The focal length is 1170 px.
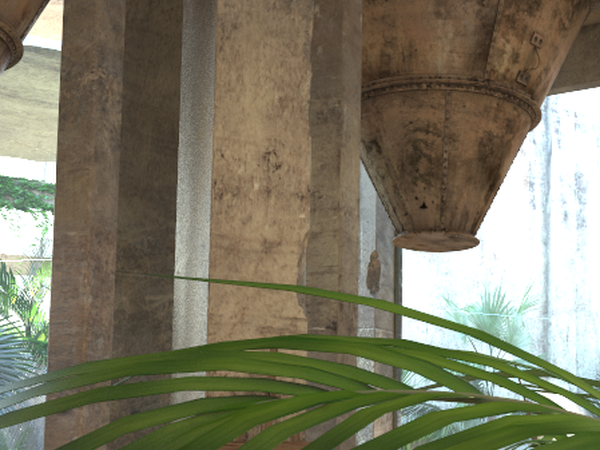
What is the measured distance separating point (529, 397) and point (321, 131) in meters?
8.84

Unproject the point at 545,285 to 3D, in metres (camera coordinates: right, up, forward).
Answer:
(11.89, -2.84, 56.22)

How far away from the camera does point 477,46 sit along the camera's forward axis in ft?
34.2

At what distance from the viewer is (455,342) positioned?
2154 inches

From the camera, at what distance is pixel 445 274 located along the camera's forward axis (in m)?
55.5

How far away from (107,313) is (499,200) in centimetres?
4939

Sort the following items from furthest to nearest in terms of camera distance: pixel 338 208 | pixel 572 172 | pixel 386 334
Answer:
pixel 572 172, pixel 386 334, pixel 338 208

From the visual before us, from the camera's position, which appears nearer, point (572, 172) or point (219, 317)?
point (219, 317)

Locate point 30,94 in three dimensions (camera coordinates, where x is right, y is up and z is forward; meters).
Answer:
(-10.64, 5.08, 49.84)

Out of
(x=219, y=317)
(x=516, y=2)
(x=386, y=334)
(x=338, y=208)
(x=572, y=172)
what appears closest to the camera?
(x=219, y=317)

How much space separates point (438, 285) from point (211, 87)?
1900 inches

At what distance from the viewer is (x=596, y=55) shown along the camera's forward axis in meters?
12.6

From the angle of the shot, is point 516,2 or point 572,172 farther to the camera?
point 572,172

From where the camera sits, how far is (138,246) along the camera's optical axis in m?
10.8

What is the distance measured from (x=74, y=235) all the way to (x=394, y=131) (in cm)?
336

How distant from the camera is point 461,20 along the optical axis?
1035 cm

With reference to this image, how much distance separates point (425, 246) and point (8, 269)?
41.9 metres

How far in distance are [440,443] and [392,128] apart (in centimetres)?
1030

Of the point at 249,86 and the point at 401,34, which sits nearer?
the point at 249,86

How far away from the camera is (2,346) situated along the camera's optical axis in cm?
4116

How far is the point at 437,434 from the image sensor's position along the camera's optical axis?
169 feet

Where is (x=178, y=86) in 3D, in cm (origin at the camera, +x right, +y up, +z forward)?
(-108, 124, 1120)

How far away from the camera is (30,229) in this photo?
59.3m
